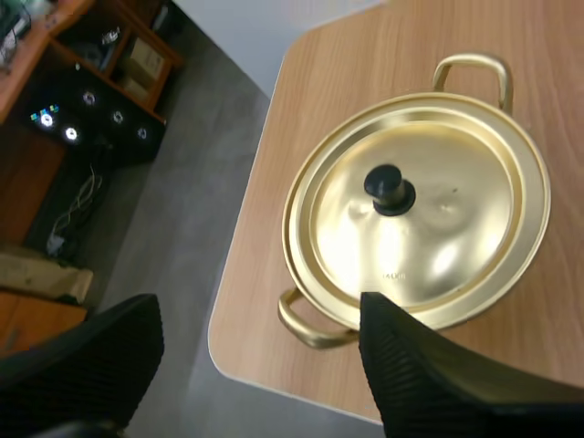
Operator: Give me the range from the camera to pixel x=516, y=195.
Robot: ~20 cm
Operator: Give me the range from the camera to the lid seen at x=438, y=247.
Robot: ~21 cm
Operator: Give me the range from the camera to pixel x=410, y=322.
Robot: ~9 cm
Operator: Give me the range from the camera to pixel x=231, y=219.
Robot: ~156 cm
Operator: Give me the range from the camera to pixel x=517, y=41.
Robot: ~31 cm
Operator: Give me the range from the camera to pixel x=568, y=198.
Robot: ~24 cm
